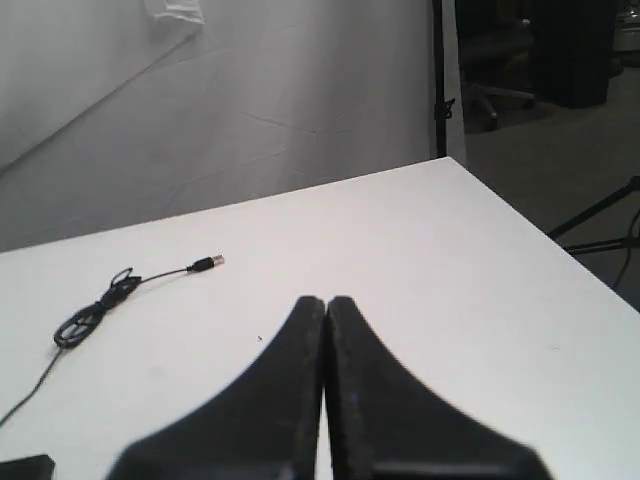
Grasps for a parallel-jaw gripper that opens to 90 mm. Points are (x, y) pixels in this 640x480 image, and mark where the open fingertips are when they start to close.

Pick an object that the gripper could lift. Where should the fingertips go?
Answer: [[131, 274], [133, 310]]

